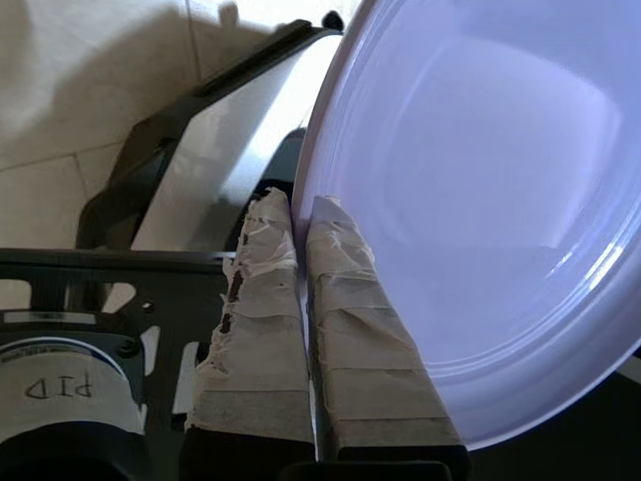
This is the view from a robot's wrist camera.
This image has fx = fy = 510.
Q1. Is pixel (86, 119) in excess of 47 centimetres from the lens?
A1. Yes

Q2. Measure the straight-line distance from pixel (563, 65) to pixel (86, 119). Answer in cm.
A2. 57.8 centimetres

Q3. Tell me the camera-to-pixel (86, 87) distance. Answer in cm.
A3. 59.4 centimetres

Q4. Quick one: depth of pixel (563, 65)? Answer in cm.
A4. 18.0 centimetres

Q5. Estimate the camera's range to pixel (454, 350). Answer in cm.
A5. 20.3 centimetres

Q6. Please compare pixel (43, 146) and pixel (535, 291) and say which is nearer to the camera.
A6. Pixel (535, 291)

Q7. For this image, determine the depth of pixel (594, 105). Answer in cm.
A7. 19.3 centimetres

